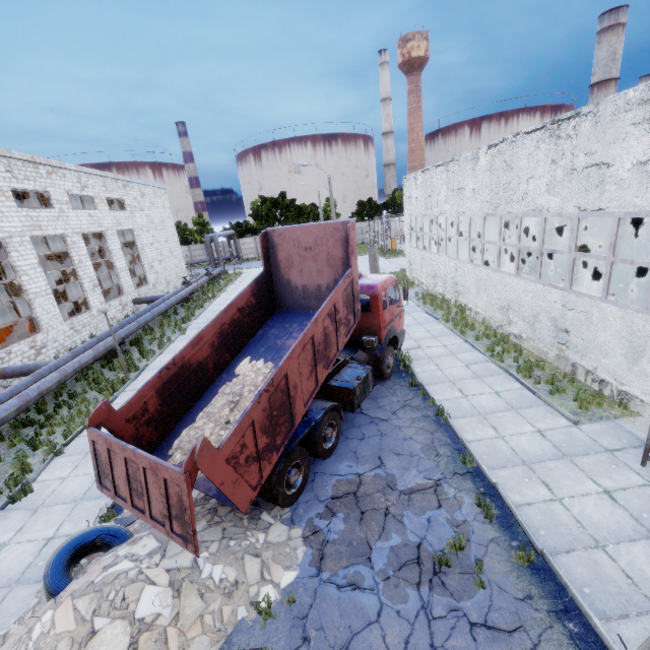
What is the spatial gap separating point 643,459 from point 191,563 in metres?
9.50

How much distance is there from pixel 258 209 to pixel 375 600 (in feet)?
191

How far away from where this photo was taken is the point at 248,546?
20.5 ft

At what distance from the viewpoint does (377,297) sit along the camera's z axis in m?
10.5

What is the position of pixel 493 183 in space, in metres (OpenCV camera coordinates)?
(7.10, -5.98, 13.72)

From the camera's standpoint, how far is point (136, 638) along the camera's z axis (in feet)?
15.1

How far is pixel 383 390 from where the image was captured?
37.3ft

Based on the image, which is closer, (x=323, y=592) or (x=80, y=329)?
(x=323, y=592)

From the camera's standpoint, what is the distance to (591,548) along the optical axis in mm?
5703

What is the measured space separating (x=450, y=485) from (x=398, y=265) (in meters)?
28.8

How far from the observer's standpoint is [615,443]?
788 cm

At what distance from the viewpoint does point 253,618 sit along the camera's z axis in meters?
5.30

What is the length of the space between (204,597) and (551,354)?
12412mm

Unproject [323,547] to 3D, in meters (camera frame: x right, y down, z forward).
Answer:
(-0.03, 4.34, 6.32)

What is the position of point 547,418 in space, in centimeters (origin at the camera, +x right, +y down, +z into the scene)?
(617, 260, 899)

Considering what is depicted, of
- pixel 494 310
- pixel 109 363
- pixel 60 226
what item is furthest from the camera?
pixel 60 226

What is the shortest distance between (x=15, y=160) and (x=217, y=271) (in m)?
21.5

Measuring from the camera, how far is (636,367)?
8.60 meters

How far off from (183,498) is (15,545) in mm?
5917

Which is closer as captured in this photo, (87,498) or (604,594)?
(604,594)

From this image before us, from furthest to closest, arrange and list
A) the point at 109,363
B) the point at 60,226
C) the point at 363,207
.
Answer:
the point at 363,207 > the point at 60,226 > the point at 109,363

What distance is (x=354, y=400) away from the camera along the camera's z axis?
9.08m

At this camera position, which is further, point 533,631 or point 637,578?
point 637,578
